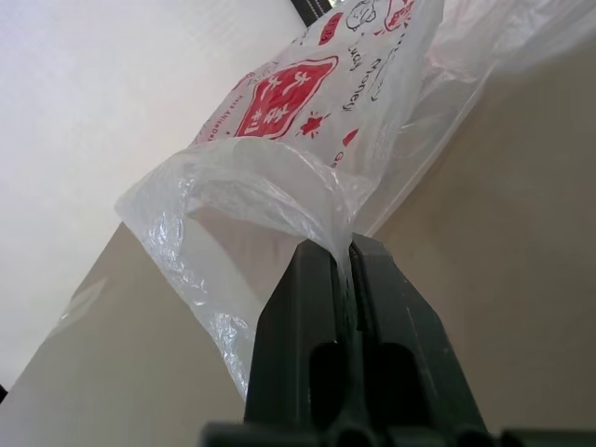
- Would the surface at <62, 86> be farther from the viewpoint than the surface at <293, 105>? Reply YES or NO.
= YES
- How far does the surface at <94, 169> lie from the point of view of this shot, in cm? Round it.
= 66
- Tell me how far into the scene the surface at <377, 301> sits, measured from the camera. (Unit: cm) Round it.
= 7
- What's the camera depth reading for the surface at <272, 78>, in cm? Round it.
= 29
- Q: distance between the surface at <272, 78> and the surface at <377, 301>, in cm? Round it.
= 26
- What's the distance between the surface at <118, 157> and the surface at <94, 169>, in cm? Round it.
= 5
- Report the depth value at the surface at <140, 128>. (Unit: cm) Round it.
= 64
- How far does the surface at <118, 157> lie from the point of view of this shot, in cm? Round it.
= 66
